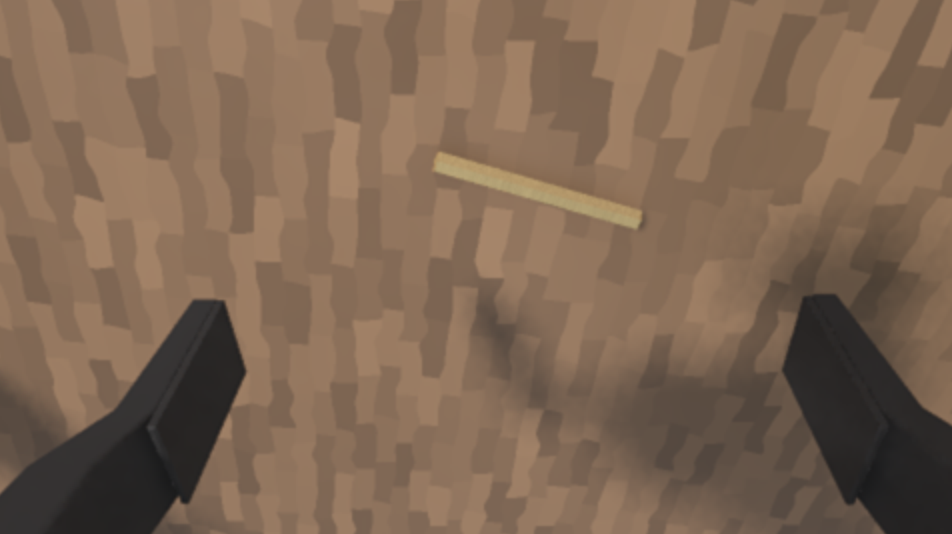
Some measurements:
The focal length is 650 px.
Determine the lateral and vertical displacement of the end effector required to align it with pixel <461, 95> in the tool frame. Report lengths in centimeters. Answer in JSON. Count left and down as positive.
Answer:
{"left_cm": 1.5, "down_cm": -0.9}
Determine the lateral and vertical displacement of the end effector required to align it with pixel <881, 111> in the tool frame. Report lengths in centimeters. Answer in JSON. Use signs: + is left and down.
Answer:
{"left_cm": -11.7, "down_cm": -0.5}
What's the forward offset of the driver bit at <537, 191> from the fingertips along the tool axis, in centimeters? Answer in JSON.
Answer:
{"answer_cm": 8.8}
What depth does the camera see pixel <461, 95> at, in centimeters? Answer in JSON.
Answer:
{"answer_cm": 20.4}
